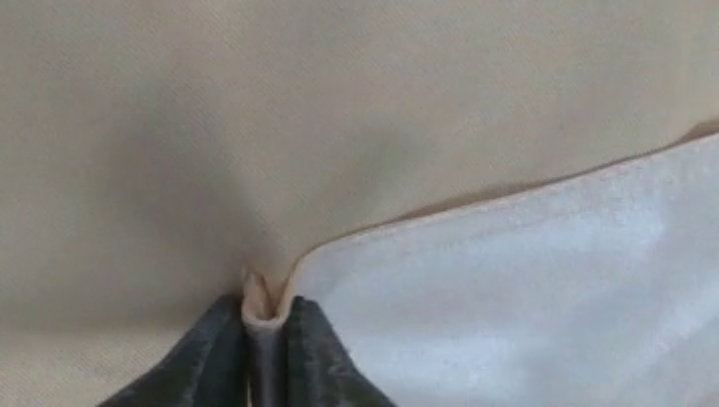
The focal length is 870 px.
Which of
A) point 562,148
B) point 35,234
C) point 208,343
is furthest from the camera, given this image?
point 562,148

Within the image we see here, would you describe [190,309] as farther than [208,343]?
Yes

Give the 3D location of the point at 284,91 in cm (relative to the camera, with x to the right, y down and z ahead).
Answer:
(-1.2, -1.8, 13.9)

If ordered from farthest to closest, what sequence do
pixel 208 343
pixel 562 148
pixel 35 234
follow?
pixel 562 148 → pixel 35 234 → pixel 208 343

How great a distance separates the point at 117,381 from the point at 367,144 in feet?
0.20

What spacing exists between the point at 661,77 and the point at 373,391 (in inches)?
3.48

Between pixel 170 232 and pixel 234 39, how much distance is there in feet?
0.11

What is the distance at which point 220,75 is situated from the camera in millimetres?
134

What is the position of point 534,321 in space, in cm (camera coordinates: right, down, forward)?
(3.4, 2.3, 17.3)

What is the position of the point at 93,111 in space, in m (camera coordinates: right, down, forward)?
(-0.040, -0.014, 0.130)

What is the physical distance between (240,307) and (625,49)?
7.9cm

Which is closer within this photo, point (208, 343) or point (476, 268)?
point (208, 343)

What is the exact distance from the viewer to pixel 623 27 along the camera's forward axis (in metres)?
0.15

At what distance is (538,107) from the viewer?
15.3 centimetres

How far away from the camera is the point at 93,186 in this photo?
0.14 metres

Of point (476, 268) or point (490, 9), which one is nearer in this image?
point (490, 9)

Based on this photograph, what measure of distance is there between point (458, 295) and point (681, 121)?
52mm

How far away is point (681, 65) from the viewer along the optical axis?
0.516ft

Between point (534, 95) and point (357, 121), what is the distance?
1.23 inches

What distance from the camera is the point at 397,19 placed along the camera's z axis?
0.454 feet

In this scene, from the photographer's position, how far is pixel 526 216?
16.3cm

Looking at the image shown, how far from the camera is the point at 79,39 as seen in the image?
125 mm

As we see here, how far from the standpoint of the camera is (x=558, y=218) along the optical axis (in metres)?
0.17
